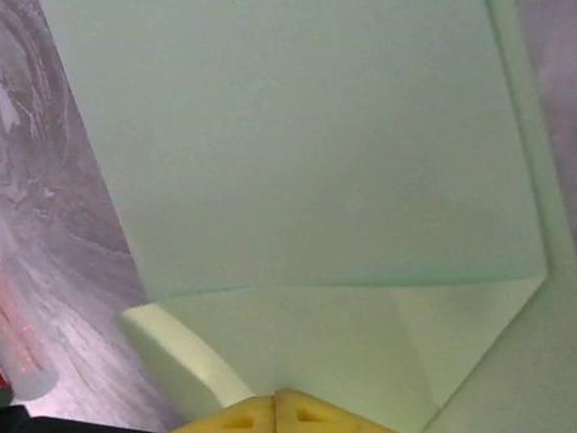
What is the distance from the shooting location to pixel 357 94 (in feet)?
0.200

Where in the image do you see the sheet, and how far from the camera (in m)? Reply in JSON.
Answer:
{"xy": [296, 118], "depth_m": 0.069}

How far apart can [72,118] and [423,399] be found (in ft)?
0.365

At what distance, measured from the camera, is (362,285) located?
6.9 centimetres

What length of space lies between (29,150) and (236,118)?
12.1 centimetres

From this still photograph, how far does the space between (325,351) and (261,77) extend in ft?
0.143

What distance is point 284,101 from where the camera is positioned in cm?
7.0

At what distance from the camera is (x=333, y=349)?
77 mm

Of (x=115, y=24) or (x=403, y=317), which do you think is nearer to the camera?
(x=403, y=317)

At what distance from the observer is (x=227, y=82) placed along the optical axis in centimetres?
7.8

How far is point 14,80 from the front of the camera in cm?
15.8

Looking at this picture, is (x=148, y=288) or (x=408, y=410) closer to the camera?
(x=408, y=410)

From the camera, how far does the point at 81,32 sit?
10.9 centimetres

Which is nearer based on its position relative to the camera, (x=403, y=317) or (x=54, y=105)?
(x=403, y=317)

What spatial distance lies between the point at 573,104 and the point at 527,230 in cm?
1.3

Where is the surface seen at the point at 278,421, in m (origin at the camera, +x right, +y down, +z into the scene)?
(-0.002, 0.033, 0.078)

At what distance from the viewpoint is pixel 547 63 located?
45 mm

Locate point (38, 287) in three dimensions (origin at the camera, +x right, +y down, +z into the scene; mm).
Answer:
(-114, 32, 218)
